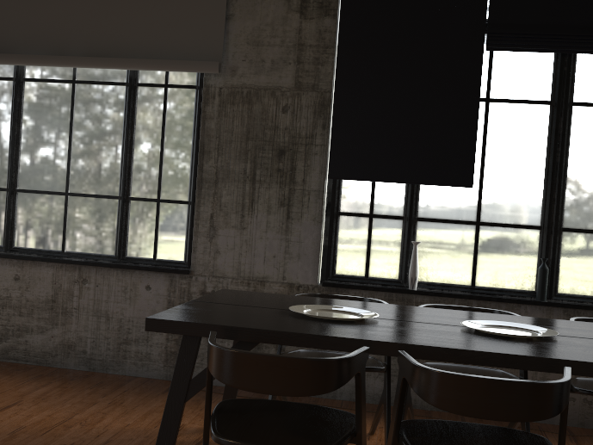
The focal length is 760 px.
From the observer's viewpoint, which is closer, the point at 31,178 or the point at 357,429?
the point at 357,429

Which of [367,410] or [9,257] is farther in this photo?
[9,257]

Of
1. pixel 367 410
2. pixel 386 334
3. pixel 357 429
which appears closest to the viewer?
pixel 357 429

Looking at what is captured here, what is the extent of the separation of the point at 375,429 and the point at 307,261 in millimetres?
1637

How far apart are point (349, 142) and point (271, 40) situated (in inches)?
44.2

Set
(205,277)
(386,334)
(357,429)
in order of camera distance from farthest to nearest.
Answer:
(205,277) → (386,334) → (357,429)

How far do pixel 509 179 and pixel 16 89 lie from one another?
4.51 metres

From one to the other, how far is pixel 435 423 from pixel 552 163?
3306mm

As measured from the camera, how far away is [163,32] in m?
6.72

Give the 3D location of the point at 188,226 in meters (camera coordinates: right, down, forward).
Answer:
(-0.97, 0.04, 6.82)

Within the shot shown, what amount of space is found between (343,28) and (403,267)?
210cm

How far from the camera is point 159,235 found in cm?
688

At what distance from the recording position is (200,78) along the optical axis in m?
6.78

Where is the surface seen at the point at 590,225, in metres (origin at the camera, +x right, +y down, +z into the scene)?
(2.42, 0.02, 6.34)

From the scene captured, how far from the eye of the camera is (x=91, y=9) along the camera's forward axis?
6.82 metres

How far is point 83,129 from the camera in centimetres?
699

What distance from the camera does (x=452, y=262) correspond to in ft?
21.3

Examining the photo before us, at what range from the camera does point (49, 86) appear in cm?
703

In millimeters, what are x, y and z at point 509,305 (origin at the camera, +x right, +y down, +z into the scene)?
(1752, 689, 6339)

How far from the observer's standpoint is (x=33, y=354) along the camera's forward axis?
22.9 feet

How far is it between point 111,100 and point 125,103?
14 cm

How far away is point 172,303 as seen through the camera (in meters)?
6.76

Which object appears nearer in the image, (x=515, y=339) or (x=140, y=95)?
(x=515, y=339)
